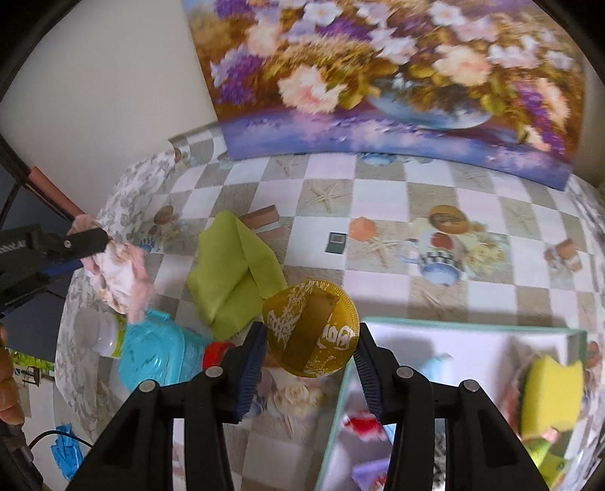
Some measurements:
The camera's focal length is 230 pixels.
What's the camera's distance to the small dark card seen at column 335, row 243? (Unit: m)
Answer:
0.248m or so.
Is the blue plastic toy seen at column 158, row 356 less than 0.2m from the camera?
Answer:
yes
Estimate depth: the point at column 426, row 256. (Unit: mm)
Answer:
About 215mm.
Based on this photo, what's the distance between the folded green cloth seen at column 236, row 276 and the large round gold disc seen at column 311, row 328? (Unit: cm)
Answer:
About 16.2cm, straight-line.
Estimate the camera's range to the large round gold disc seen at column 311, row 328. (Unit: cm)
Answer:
10.4cm.
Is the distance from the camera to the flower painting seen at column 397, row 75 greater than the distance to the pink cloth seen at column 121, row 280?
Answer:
yes
